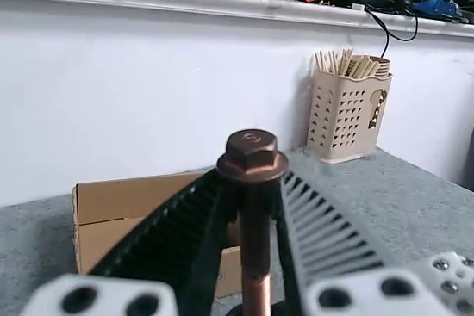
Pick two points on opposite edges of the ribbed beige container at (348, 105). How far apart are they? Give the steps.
Actual size ≈ 12.1 cm
Opposite edges: (310, 113), (380, 121)
Size in the image = √((380 - 310)² + (121 - 113)²) = 70 px
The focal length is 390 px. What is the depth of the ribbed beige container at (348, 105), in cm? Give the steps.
Distance from the camera = focal length · actual size / size in the image = 390 · 12.1 / 70 = 67.4 cm
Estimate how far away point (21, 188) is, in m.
0.450
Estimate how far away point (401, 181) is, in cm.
63.4
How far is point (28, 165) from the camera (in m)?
0.446
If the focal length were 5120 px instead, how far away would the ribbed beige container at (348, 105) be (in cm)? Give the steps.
Distance from the camera = focal length · actual size / size in the image = 5120 · 12.1 / 70 = 885.0 cm
